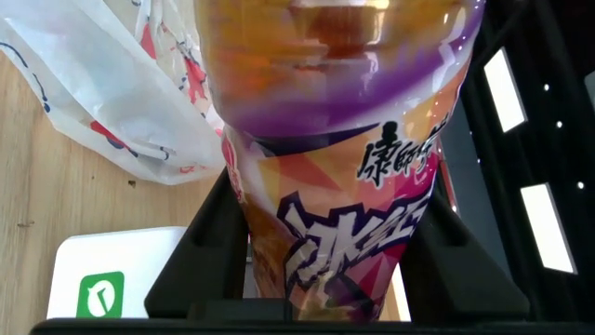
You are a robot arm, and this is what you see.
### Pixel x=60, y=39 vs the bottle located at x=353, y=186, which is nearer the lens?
The bottle located at x=353, y=186

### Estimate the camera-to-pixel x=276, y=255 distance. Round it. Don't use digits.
Nine centimetres

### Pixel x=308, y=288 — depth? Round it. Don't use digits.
Nine centimetres

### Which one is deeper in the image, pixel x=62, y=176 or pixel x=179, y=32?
Pixel x=179, y=32

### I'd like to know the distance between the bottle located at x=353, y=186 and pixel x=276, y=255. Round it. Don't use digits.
Three centimetres

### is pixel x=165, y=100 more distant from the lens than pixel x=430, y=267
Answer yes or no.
Yes

